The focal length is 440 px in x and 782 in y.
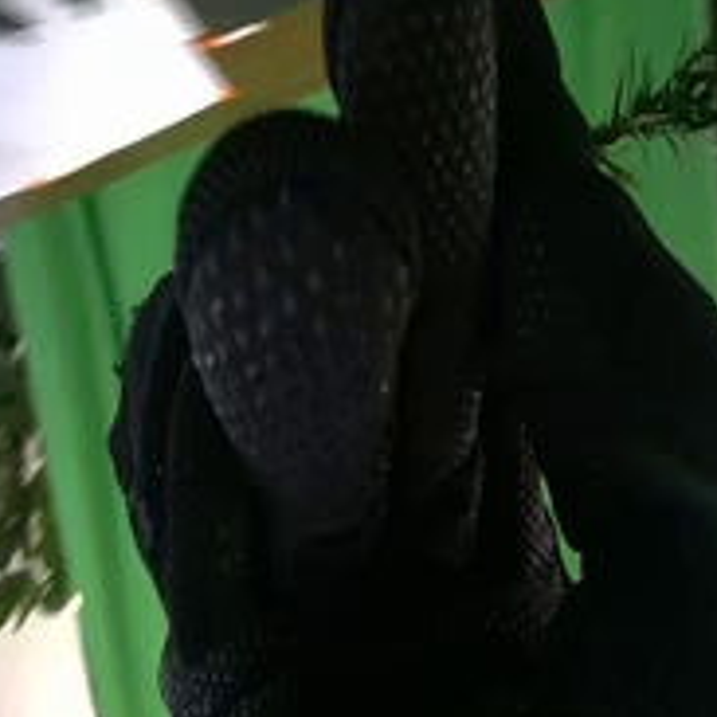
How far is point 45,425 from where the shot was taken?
1272 mm

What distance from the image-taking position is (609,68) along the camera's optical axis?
110.0cm

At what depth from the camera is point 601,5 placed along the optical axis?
3.607 ft

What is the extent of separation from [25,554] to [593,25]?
3.217m

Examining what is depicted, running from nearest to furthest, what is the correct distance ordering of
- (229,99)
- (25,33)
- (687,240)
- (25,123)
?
(25,33)
(25,123)
(229,99)
(687,240)

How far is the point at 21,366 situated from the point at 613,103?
293.0 centimetres

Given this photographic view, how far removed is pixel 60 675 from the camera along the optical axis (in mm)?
3158

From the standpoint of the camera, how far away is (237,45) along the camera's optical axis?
0.922 ft

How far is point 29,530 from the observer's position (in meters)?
2.685

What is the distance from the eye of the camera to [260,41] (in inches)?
11.36

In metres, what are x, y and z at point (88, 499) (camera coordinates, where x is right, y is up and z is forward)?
(-0.776, -0.227, 1.283)

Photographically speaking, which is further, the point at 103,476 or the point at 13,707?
the point at 13,707

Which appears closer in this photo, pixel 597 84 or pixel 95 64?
pixel 95 64

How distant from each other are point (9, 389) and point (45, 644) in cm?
114.4

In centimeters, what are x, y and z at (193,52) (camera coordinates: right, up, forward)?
(-10.3, 10.7, 27.2)

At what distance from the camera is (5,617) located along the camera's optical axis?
259.7 cm

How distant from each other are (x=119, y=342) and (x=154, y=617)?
0.459 metres
